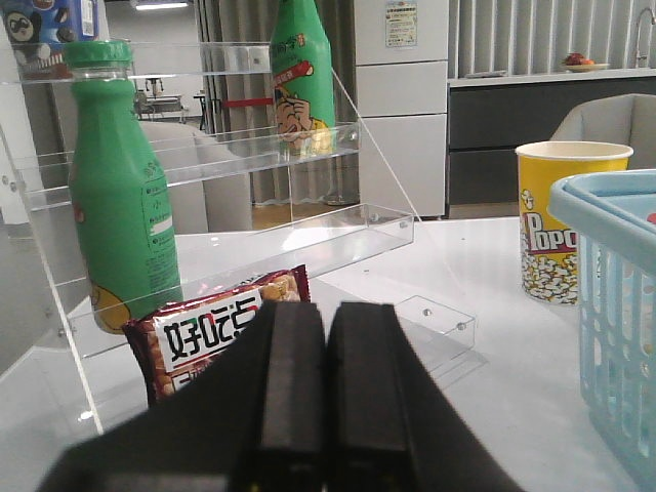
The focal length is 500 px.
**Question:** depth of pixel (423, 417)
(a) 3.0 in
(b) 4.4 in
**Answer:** (a) 3.0 in

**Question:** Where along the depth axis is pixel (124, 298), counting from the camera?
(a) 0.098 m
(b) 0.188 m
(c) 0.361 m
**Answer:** (c) 0.361 m

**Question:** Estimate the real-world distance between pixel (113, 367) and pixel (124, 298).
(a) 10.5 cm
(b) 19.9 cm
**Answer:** (b) 19.9 cm

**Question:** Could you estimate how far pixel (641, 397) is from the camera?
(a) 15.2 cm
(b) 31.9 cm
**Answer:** (b) 31.9 cm

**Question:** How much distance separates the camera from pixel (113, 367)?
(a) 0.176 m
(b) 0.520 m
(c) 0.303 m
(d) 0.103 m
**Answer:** (b) 0.520 m

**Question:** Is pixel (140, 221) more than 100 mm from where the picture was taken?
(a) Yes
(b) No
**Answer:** (a) Yes

